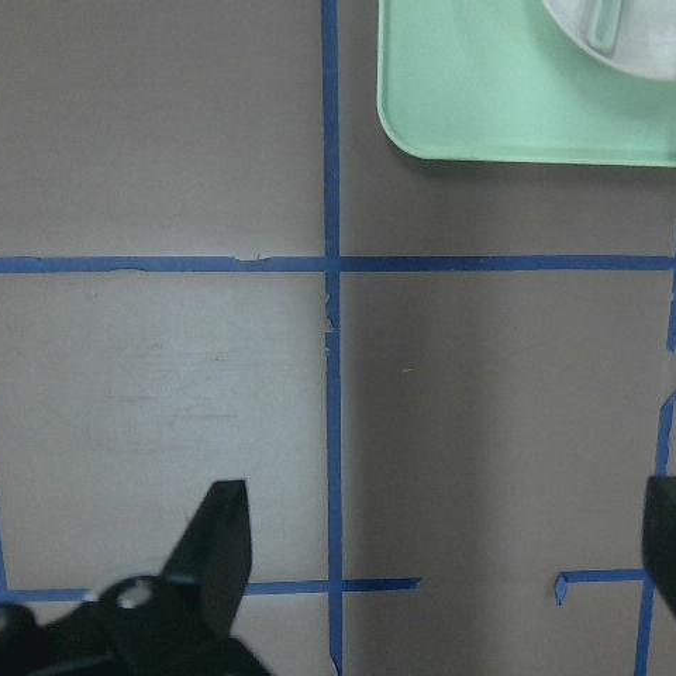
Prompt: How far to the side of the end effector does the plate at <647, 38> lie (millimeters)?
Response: Should be 137 mm right.

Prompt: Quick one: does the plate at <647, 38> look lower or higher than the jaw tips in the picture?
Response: In the picture, the plate at <647, 38> appears higher than the jaw tips.

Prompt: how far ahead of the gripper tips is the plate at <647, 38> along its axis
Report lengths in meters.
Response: The plate at <647, 38> is 0.294 m ahead.

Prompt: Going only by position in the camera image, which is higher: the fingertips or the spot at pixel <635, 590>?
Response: In the camera image, the fingertips appear higher than the spot at pixel <635, 590>.

